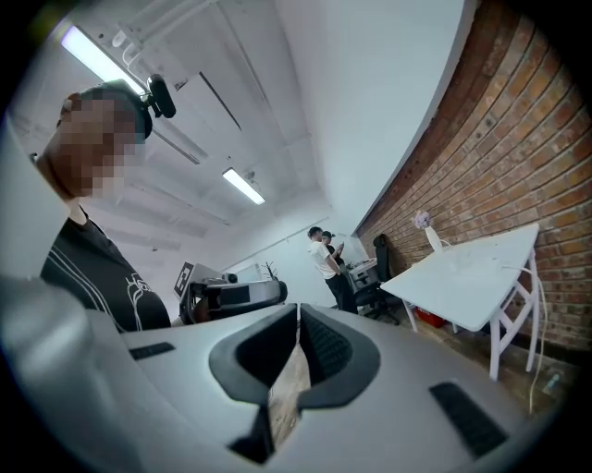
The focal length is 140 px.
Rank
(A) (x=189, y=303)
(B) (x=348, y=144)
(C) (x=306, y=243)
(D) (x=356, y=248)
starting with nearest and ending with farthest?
(A) (x=189, y=303)
(B) (x=348, y=144)
(D) (x=356, y=248)
(C) (x=306, y=243)

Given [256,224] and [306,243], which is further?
[256,224]

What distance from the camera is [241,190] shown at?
2.42m

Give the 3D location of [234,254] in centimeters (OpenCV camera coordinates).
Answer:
(-180.9, 53.7, 382.1)

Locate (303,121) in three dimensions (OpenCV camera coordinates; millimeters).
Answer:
(111, -1860, 1885)

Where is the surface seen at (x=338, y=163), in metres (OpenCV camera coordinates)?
(0.572, -1.006, 1.775)

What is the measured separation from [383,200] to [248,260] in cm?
344.8

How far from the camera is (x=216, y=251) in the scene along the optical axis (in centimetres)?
397.4

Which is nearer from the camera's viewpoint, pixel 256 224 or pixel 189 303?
pixel 189 303

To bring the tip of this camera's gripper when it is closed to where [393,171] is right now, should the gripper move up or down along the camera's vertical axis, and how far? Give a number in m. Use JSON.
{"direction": "up", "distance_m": 0.533}

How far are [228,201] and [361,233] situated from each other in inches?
121.50

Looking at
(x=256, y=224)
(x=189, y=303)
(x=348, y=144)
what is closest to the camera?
(x=189, y=303)

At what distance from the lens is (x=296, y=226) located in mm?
3556

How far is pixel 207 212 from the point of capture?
311.1cm

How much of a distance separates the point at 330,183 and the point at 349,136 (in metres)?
1.48

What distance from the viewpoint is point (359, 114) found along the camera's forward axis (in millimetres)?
815

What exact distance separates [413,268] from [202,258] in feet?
16.89

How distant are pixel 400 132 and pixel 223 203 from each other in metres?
3.44

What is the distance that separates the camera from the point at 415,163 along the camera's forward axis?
0.74 metres

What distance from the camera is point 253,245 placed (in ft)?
12.23

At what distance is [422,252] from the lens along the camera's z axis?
1085 millimetres

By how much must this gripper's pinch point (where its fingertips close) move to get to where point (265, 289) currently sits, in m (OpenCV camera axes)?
(-0.026, 0.004, 0.034)

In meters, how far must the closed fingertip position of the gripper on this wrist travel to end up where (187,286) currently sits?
0.16

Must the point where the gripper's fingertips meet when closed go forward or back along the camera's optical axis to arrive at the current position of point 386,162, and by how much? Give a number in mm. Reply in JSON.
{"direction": "forward", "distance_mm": 771}

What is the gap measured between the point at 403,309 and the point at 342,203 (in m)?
2.00

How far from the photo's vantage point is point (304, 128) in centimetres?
202.4

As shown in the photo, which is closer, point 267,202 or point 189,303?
point 189,303
